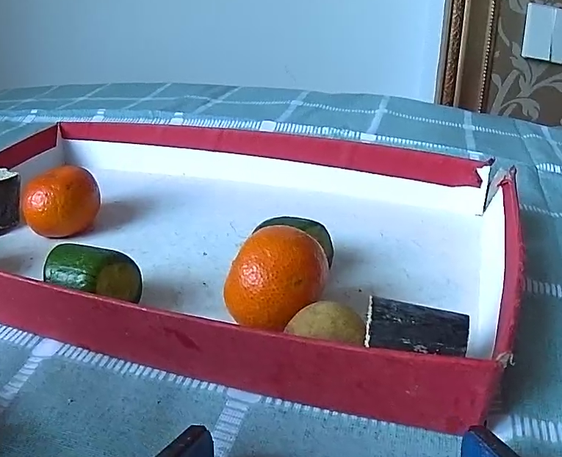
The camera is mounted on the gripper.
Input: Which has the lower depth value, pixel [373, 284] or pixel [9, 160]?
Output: Pixel [373, 284] is nearer the lens.
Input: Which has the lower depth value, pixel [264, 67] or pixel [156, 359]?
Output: Pixel [156, 359] is nearer the lens.
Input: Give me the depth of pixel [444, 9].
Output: About 77.9 centimeters.
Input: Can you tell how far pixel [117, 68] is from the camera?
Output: Its depth is about 88.3 centimeters.
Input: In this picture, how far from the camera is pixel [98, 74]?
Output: About 88.7 centimeters from the camera.
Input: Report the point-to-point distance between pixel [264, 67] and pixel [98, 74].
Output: ~28.3 centimeters
